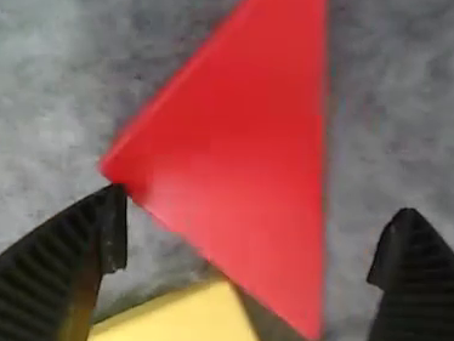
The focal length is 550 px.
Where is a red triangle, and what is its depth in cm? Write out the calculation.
Pixel: (250, 120)
Endpoints: (126, 127), (325, 131)
Size in the image = sqrt((325 - 126)^2 + (131 - 127)^2) = 199 px
Real size: about 4.4 cm
Distance = focal length * real size / size in the image = 550 * 4.4 / 199 = 12.2 cm
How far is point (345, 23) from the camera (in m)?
0.121
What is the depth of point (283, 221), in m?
0.126
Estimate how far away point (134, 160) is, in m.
0.125
